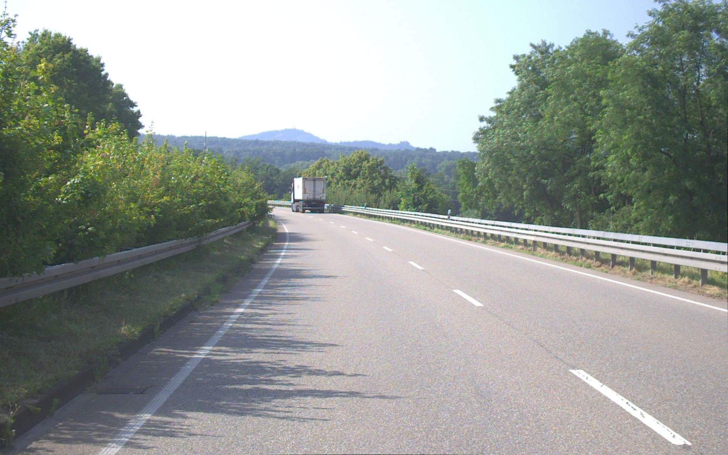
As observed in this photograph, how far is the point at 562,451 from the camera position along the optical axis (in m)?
8.38

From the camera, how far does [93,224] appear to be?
15393 mm

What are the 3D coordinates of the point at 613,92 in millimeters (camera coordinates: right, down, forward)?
(13805, -7113, 71305)

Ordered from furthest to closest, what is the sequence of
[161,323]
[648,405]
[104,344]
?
[161,323] → [104,344] → [648,405]

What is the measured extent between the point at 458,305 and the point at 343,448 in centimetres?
1234

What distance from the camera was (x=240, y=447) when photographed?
854cm

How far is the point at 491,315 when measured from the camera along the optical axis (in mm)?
18900

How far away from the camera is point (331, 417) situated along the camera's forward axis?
9605 millimetres

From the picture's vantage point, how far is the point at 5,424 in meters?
8.11

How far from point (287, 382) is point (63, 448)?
137 inches

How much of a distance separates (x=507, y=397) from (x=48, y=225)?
4.32 metres

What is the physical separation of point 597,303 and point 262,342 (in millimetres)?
8188

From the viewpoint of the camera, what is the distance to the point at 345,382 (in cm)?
1162

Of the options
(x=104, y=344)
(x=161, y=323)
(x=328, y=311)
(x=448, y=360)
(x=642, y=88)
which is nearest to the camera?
(x=104, y=344)

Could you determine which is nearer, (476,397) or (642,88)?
(476,397)

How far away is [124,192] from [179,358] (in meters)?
4.50

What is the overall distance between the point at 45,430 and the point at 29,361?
1971 mm

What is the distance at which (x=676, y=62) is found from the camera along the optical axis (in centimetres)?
7330

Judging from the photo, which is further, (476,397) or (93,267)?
(93,267)

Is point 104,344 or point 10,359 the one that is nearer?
point 10,359

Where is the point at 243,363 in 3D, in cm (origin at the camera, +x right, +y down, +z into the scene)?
(-117, 138, 1288)

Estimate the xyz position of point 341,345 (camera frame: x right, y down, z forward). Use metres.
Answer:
(-0.23, 1.37, 14.60)

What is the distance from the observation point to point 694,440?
879 centimetres
